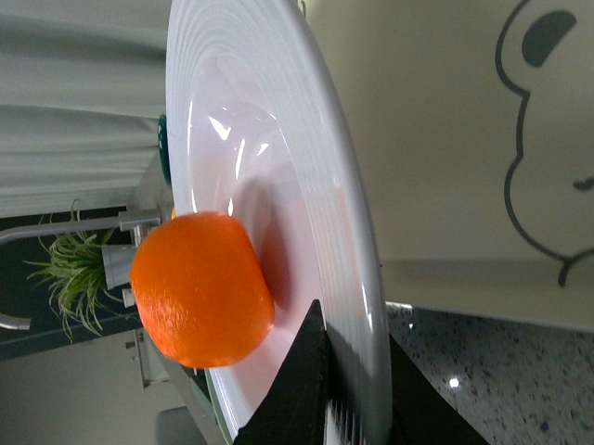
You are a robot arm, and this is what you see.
> Must the orange at (x=205, y=303) go left or right to be in the horizontal centre of the picture? Return JSON.
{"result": "right"}
> Is the orange at (x=205, y=303) too wide to go between the gripper's fingers at their full opening of 4 cm? Return JSON.
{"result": true}
> Is the orange at (x=205, y=303) down or up from the plate at (x=261, y=146), going by the image? Return JSON.
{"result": "down"}
